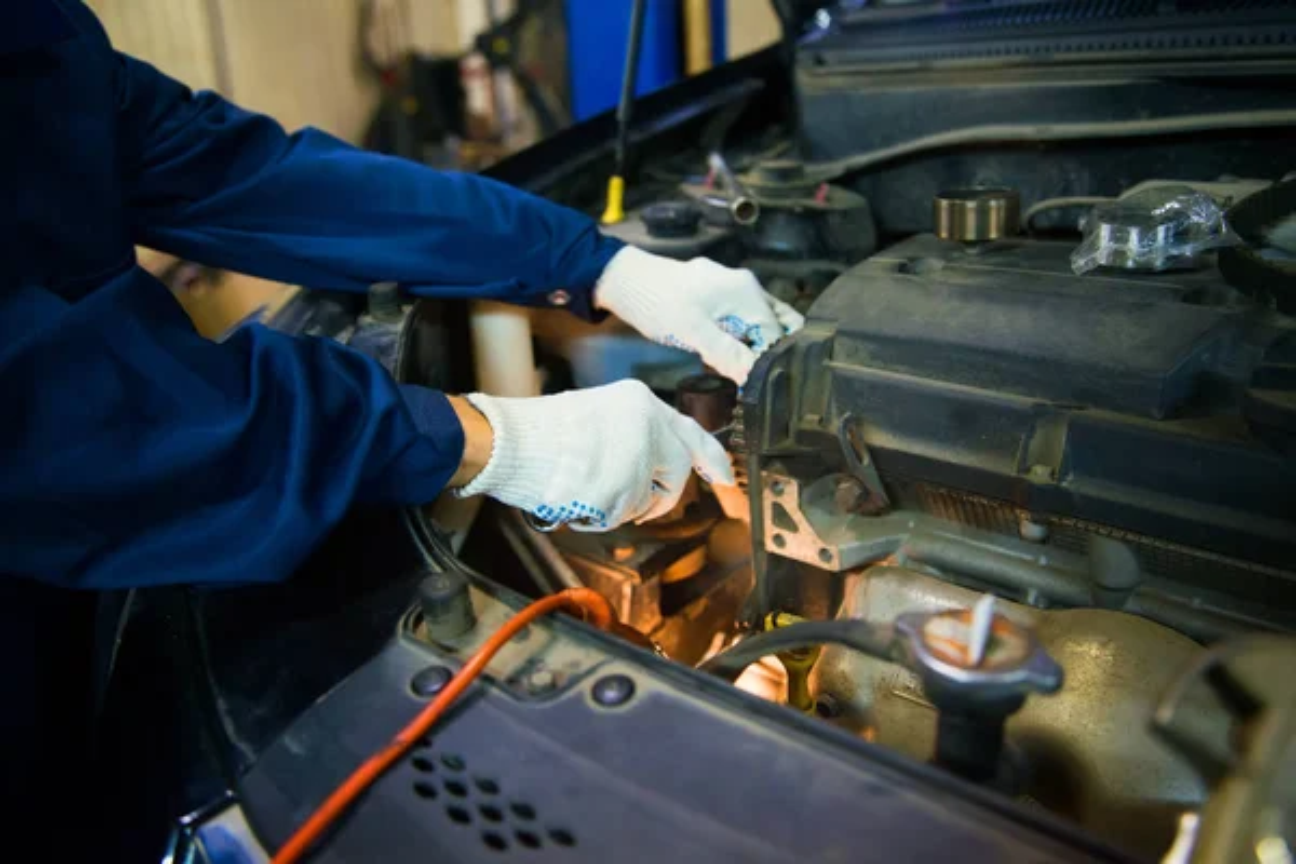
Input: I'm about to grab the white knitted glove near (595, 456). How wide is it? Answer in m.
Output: approximately 0.098 metres
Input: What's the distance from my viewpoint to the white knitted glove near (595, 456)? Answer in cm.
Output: approximately 85.1 centimetres
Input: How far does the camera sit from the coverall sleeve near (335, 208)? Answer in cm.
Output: approximately 102.0 centimetres
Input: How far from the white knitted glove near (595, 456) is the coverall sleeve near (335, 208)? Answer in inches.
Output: approximately 13.4 inches
